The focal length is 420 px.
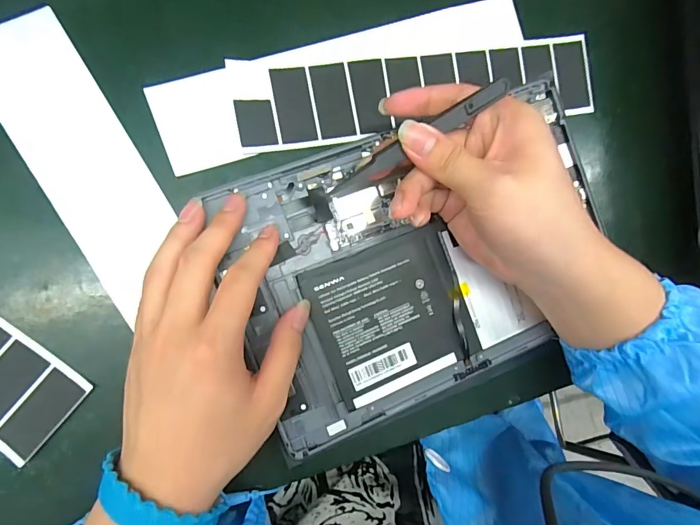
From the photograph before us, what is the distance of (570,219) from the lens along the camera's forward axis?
217mm

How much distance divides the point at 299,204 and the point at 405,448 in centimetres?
20.6

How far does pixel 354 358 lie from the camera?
25.5 centimetres

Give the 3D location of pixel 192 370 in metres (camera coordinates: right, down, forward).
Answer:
(-0.074, 0.051, 0.192)

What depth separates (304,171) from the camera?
0.254 metres

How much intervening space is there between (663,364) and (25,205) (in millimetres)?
375

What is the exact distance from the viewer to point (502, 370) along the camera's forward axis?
28.0 cm

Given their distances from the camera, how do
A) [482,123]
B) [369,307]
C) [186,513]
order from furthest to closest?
[369,307], [482,123], [186,513]

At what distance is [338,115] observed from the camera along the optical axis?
28.8cm

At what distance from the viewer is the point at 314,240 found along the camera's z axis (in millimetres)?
256

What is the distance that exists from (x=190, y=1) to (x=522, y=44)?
236 mm

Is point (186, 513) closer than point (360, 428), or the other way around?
point (186, 513)

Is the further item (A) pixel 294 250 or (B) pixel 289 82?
(B) pixel 289 82

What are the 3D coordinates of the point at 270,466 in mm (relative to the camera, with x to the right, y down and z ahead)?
(-54, 139, 275)

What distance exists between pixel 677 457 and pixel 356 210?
25.1cm

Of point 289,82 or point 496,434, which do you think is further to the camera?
point 496,434

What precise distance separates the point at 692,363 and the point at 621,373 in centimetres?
3.4

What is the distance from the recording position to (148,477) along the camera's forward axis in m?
0.194

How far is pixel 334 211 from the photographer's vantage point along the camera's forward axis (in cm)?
25.8

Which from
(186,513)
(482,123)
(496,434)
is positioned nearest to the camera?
(186,513)

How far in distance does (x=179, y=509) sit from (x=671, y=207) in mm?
408

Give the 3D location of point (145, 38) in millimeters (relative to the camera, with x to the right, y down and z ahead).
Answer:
(-128, -140, 265)

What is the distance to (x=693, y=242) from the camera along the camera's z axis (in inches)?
12.76
